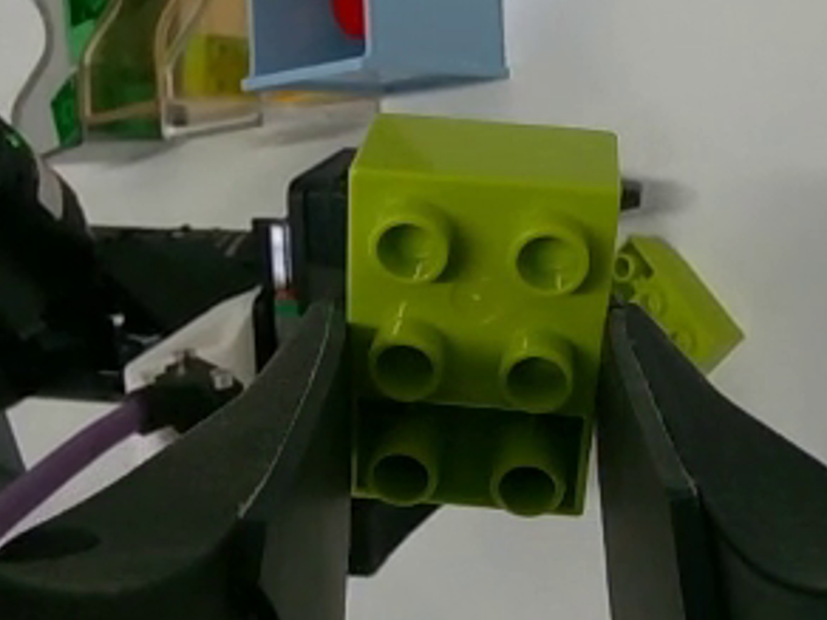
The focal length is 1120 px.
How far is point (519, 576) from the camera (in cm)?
43.7
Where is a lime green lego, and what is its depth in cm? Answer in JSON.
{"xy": [485, 225], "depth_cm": 13.0}
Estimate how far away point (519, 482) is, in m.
0.14
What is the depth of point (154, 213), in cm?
63.4
